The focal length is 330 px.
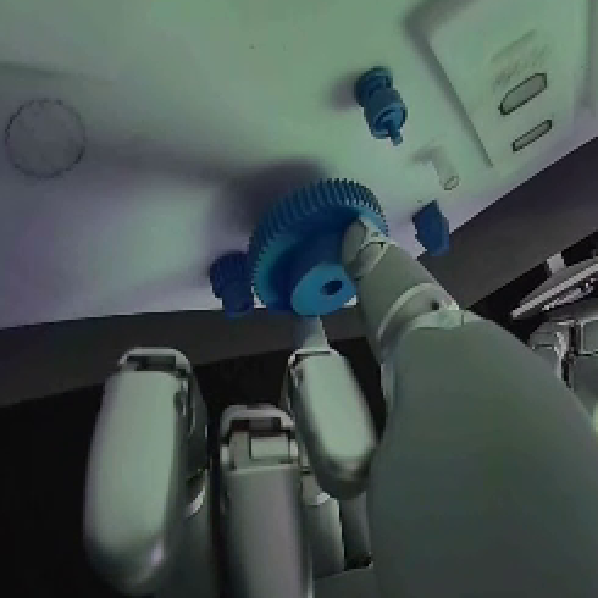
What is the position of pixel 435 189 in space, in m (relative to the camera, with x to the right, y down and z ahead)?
(0.078, -0.055, 0.182)

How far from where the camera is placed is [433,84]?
0.113 metres

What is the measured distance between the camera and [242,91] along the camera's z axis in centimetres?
9.6

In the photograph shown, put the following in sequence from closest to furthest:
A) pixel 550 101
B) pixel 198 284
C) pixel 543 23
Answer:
pixel 543 23
pixel 550 101
pixel 198 284

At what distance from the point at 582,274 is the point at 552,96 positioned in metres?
1.487

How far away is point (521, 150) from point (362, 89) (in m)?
0.109

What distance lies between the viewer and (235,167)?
122mm

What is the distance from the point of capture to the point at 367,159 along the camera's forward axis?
143mm

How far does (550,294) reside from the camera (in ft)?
4.119

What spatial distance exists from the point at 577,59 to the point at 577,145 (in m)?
0.098

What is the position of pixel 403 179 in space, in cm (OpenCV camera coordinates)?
(5.2, -5.2, 16.4)

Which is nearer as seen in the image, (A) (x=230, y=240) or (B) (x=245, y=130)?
(B) (x=245, y=130)

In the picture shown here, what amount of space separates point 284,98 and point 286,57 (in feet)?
0.045

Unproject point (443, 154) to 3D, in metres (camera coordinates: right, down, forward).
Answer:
(0.067, -0.059, 0.147)

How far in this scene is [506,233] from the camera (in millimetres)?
301

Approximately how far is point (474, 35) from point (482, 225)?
0.678 feet

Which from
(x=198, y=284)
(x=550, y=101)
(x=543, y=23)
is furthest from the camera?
(x=198, y=284)

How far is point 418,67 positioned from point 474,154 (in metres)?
0.077

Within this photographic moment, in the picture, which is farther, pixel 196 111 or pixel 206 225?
pixel 206 225

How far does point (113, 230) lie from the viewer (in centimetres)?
12.2

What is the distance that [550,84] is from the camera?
0.107m

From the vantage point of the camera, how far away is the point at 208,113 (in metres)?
0.098

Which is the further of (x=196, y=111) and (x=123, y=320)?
(x=123, y=320)
